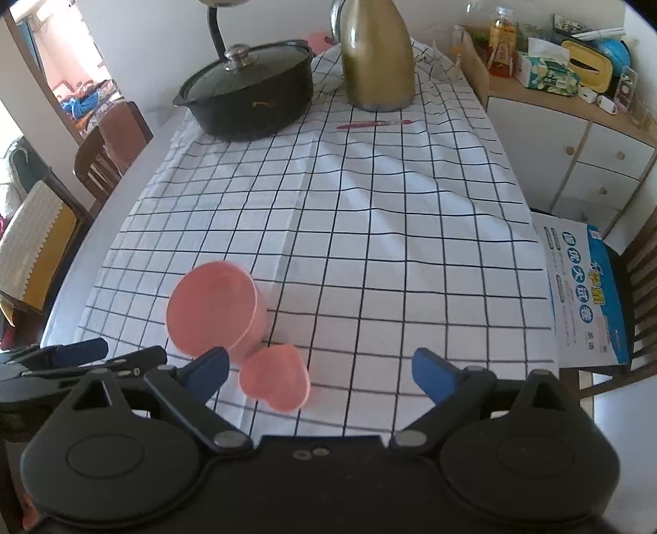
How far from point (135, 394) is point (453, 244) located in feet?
1.19

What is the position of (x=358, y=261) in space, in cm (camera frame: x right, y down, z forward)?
(4.3, -2.2, 36.5)

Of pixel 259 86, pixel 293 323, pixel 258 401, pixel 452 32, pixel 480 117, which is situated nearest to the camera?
pixel 258 401

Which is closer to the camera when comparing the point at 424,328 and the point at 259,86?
the point at 424,328

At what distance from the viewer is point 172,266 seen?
0.41 metres

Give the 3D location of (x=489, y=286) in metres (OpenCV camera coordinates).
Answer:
(0.193, 0.008, 0.317)

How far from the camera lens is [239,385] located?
31.2cm

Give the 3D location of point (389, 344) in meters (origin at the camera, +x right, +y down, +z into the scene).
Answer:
(0.070, 0.067, 0.309)

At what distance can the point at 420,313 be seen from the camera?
1.046 feet

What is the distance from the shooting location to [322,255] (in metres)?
0.38

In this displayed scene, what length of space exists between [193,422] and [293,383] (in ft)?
0.79

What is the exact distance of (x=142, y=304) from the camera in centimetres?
38.7

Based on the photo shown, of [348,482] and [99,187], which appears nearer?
[348,482]

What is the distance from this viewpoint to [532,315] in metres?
0.29

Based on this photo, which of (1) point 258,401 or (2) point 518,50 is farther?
(2) point 518,50

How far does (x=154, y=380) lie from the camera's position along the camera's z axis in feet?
0.25

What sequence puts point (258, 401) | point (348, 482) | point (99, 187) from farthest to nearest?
1. point (99, 187)
2. point (258, 401)
3. point (348, 482)

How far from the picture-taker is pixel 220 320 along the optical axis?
1.144ft

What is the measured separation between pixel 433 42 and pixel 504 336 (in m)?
0.69

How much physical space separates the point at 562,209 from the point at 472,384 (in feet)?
3.12

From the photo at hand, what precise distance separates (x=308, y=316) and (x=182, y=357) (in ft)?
0.54

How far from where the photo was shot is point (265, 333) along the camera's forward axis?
0.34m

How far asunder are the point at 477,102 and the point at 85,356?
0.74 meters
